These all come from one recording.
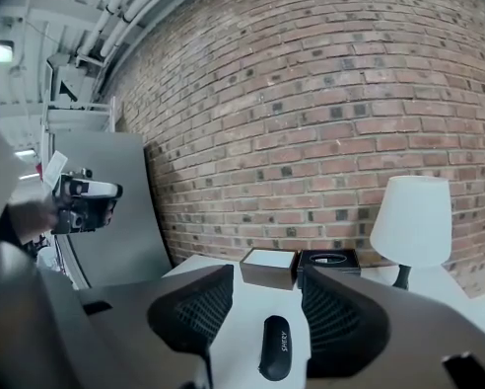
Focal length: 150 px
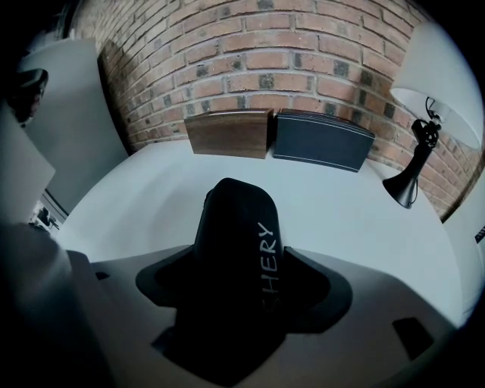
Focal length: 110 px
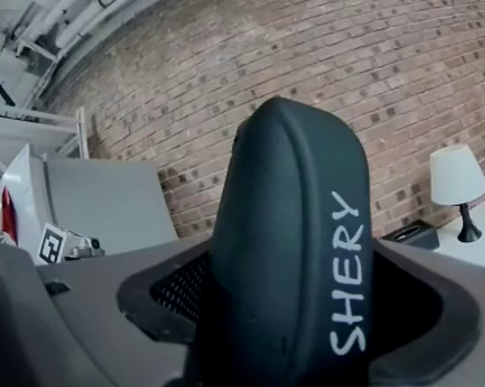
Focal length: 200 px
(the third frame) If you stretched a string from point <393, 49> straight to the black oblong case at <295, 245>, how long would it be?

Around 103.7 centimetres.

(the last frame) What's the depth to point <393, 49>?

Around 54.8 centimetres.

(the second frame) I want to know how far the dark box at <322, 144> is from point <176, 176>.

Around 32.3 centimetres.

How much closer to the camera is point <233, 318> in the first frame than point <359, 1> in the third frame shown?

14.9 centimetres.

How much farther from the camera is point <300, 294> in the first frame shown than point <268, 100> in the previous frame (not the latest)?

15.7 centimetres.

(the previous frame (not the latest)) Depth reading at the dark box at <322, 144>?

Around 19.0 centimetres.

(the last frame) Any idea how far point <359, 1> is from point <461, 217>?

Around 119.4 centimetres.

